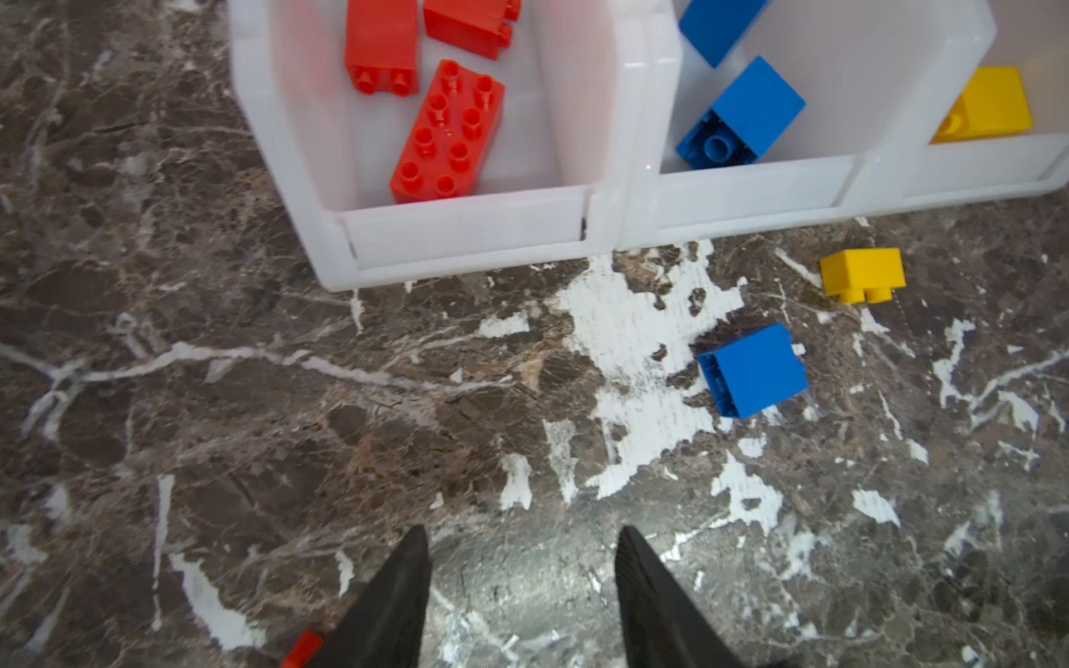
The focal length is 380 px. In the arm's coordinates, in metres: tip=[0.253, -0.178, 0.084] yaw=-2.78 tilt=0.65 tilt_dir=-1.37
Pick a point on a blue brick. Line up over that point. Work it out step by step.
Blue brick: at (755, 372)
Going straight down, the gripper lands at: (496, 483)
Error right in the image ≈ 0.119 m
Error up in the image ≈ 0.047 m
Image right, in the arm's axes = (cos(yaw), sin(yaw)) = (cos(-2.78), sin(-2.78)) = (-0.935, -0.354)
Image up, in the arm's axes = (-sin(yaw), cos(yaw)) = (0.354, -0.935)
Move = error right × image right + error up × image up = 0.119 × (-0.935, -0.354) + 0.047 × (0.354, -0.935) = (-0.095, -0.086) m
New position = tip + move = (0.253, -0.178) + (-0.095, -0.086) = (0.158, -0.264) m
Length of the move = √((-0.095)² + (-0.086)²) = 0.128 m
Lined up already (within 0.02 m)? 0.128 ≥ 0.02, so no
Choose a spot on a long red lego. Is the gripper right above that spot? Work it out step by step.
Long red lego: at (440, 168)
Going straight down, the gripper lands at: (496, 483)
Error right in the image ≈ -0.028 m
Error up in the image ≈ 0.130 m
Image right, in the arm's axes = (cos(yaw), sin(yaw)) = (cos(-2.78), sin(-2.78)) = (-0.935, -0.354)
Image up, in the arm's axes = (-sin(yaw), cos(yaw)) = (0.354, -0.935)
Move = error right × image right + error up × image up = -0.028 × (-0.935, -0.354) + 0.130 × (0.354, -0.935) = (0.072, -0.112) m
New position = tip + move = (0.253, -0.178) + (0.072, -0.112) = (0.325, -0.290) m
Length of the move = √(0.072² + (-0.112)²) = 0.133 m
Lined up (within 0.02 m)? 0.133 ≥ 0.02, so no
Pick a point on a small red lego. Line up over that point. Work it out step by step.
Small red lego: at (469, 24)
Going straight down, the gripper lands at: (496, 483)
Error right in the image ≈ -0.017 m
Error up in the image ≈ 0.202 m
Image right, in the arm's axes = (cos(yaw), sin(yaw)) = (cos(-2.78), sin(-2.78)) = (-0.935, -0.354)
Image up, in the arm's axes = (-sin(yaw), cos(yaw)) = (0.354, -0.935)
Move = error right × image right + error up × image up = -0.017 × (-0.935, -0.354) + 0.202 × (0.354, -0.935) = (0.087, -0.183) m
New position = tip + move = (0.253, -0.178) + (0.087, -0.183) = (0.340, -0.361) m
Length of the move = √(0.087² + (-0.183)²) = 0.203 m
Lined up already (within 0.02 m)? 0.203 ≥ 0.02, so no
